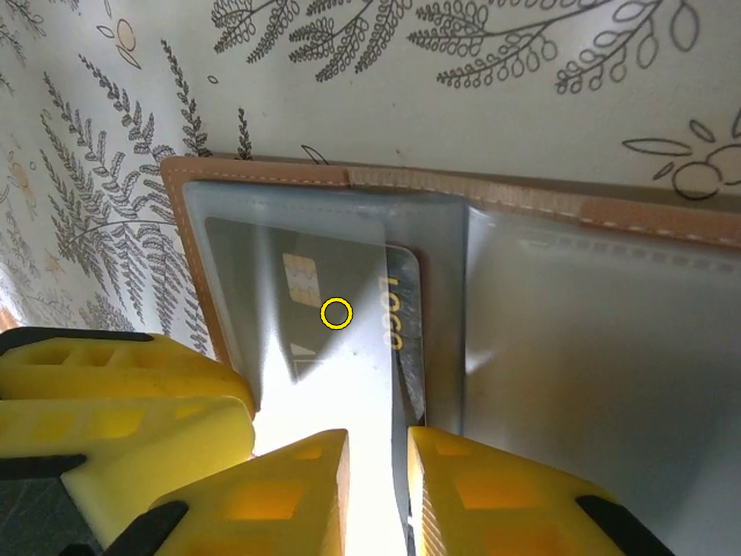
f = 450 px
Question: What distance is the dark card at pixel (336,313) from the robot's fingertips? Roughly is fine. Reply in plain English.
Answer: Straight-line range from the fingertips to the dark card at pixel (336,313): 3 centimeters.

